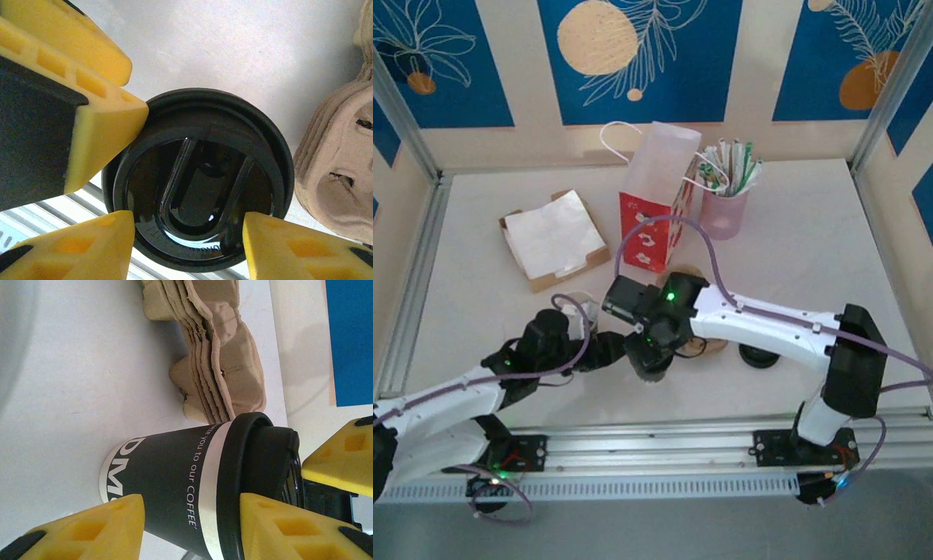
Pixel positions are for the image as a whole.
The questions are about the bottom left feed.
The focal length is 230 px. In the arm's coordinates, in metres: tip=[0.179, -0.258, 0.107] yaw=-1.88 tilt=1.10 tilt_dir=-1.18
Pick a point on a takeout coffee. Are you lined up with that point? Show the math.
Takeout coffee: pixel (169, 484)
Spot straight below the gripper: (68, 488)
Error right in the image ~ 0.014 m
Error up in the image ~ 0.006 m
Image right, in the arm's axes = (cos(yaw), sin(yaw)) = (cos(-1.88), sin(-1.88)) = (-0.304, -0.953)
Image up, in the arm's axes = (-sin(yaw), cos(yaw)) = (0.953, -0.304)
Move = error right * image right + error up * image up = 0.014 * (-0.304, -0.953) + 0.006 * (0.953, -0.304) = (0.001, -0.015) m
Target = tip + move = (0.179, -0.258) + (0.001, -0.015) = (0.180, -0.273) m
Distance to move = sqrt(0.001**2 + (-0.015)**2) = 0.015 m
Lined up (within 0.02 m)? 0.015 < 0.02, so yes
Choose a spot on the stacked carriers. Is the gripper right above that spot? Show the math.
Stacked carriers: pixel (225, 361)
Spot straight below the gripper: (68, 488)
Error right in the image ~ 0.150 m
Error up in the image ~ 0.128 m
Image right, in the arm's axes = (cos(yaw), sin(yaw)) = (cos(-1.88), sin(-1.88)) = (-0.304, -0.953)
Image up, in the arm's axes = (-sin(yaw), cos(yaw)) = (0.953, -0.304)
Move = error right * image right + error up * image up = 0.150 * (-0.304, -0.953) + 0.128 * (0.953, -0.304) = (0.076, -0.182) m
Target = tip + move = (0.179, -0.258) + (0.076, -0.182) = (0.255, -0.440) m
Distance to move = sqrt(0.076**2 + (-0.182)**2) = 0.197 m
Lined up (within 0.02 m)? 0.197 >= 0.02, so no
